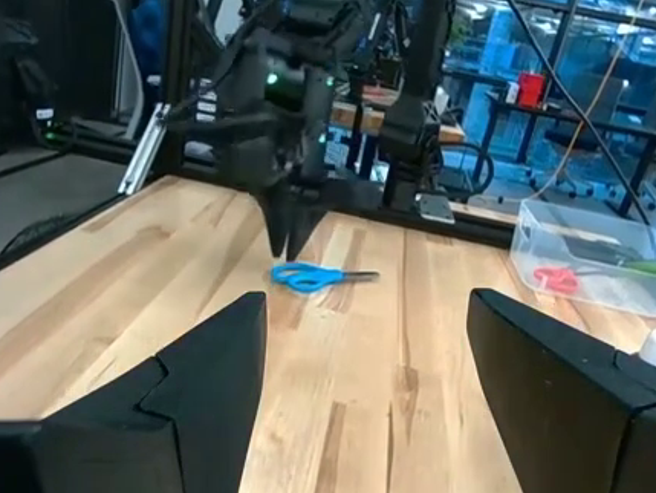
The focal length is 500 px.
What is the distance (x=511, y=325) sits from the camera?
0.087 m

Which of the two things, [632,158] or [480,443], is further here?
[632,158]

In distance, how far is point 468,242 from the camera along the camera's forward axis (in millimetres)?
734

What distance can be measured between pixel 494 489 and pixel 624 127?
4.080 meters

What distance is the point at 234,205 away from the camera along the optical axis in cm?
70.3

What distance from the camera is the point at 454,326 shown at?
50.9cm

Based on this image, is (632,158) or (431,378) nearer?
(431,378)

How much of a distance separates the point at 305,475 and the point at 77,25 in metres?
3.623

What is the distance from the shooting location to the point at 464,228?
73.8cm

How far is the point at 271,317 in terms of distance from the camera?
465 millimetres

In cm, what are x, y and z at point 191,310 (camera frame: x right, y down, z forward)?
(-12.3, 5.7, 45.4)

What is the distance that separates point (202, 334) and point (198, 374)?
1.5cm

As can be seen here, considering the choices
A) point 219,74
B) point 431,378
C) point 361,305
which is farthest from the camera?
point 361,305

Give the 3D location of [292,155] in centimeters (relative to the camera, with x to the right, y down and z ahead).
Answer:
(-3.3, -8.6, 46.9)

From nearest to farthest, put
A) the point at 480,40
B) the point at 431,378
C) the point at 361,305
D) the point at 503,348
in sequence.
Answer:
the point at 503,348, the point at 431,378, the point at 361,305, the point at 480,40

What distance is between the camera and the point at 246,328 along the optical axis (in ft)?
0.284

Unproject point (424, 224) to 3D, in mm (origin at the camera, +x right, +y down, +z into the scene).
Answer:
(143, -33, 739)

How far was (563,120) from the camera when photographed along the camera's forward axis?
3.590 metres

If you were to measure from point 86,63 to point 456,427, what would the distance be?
3677 mm

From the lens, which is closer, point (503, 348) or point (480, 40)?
point (503, 348)

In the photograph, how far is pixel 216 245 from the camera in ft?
1.905

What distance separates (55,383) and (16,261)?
7.32 inches

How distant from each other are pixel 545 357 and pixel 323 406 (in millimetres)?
314
